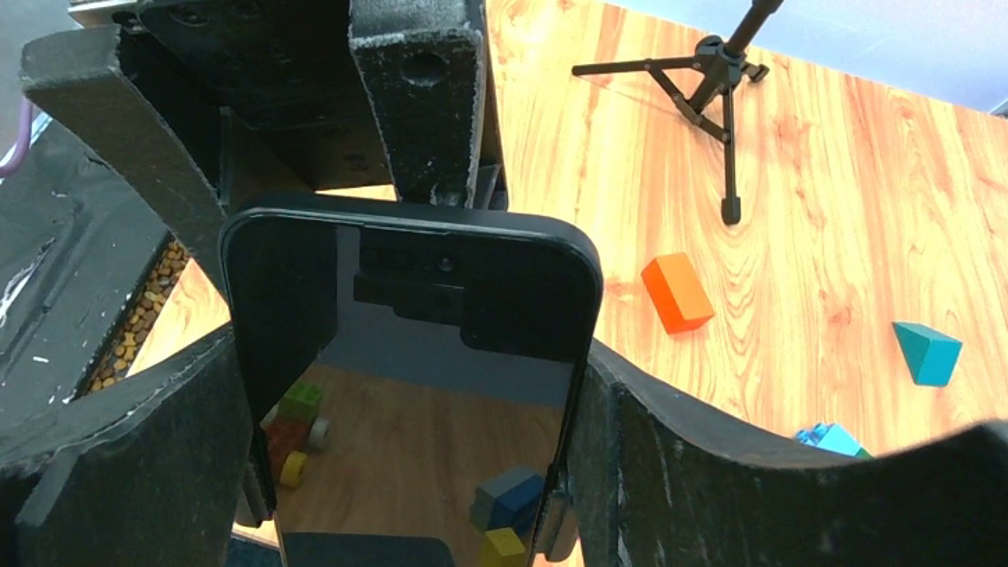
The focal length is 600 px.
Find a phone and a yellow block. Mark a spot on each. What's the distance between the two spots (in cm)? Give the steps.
Phone: at (416, 308), depth ≈ 11.2 cm
Yellow block: at (503, 549), depth ≈ 14.9 cm
Difference in the image plane ≈ 6.6 cm
Depth difference = 14.9 − 11.2 = 3.7 cm
Straight-line distance = √(difference in the image plane² + depth difference²) = √(6.6² + 3.7²) = 7.6 cm
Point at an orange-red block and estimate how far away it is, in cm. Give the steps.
Location: (671, 277)
Edges: (658, 257), (694, 328)
Size in pixels = √((694 − 658)² + (328 − 257)²) = 80 px
Actual size ≈ 5.4 cm
Depth = focal length × actual size ÷ size in pixels = 600 × 5.4 ÷ 80 = 40.5 cm
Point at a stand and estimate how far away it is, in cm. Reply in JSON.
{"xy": [720, 57], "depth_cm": 45.9}
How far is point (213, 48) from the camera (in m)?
0.12
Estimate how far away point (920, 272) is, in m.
0.48
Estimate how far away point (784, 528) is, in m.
0.05
